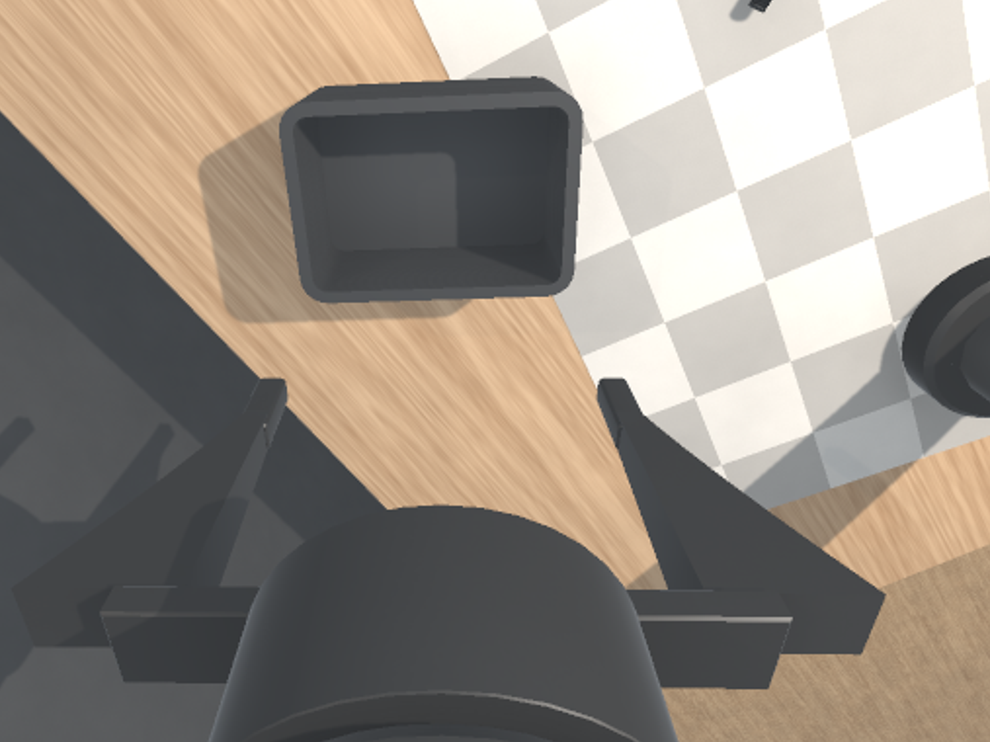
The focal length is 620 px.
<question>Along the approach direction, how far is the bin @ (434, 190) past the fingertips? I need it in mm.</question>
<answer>Roughly 144mm</answer>
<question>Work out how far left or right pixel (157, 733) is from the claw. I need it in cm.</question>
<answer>17.6cm left</answer>
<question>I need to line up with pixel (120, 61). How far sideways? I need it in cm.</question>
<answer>14.7cm left</answer>
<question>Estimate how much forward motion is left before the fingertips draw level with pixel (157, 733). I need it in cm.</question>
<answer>Roughly 8.5cm</answer>
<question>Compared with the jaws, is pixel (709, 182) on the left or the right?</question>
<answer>Right</answer>
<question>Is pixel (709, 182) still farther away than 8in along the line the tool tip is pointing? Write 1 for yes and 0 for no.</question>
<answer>0</answer>
